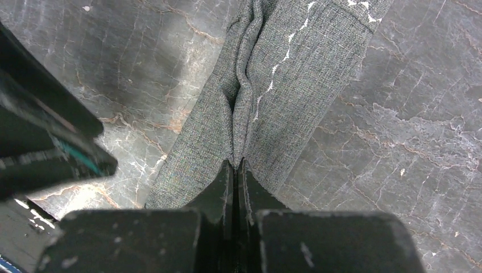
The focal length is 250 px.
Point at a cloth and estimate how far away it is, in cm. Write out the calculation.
Pixel: (291, 55)
Edges: (212, 74), (314, 127)
Apparent size = sqrt((314 - 212)^2 + (127 - 74)^2) = 115 px
Real size ≈ 8.4 cm
Depth = focal length * real size / apparent size = 250 * 8.4 / 115 = 18.3 cm
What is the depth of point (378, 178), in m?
0.19
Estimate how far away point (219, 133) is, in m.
0.18
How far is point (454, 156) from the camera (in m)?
0.19
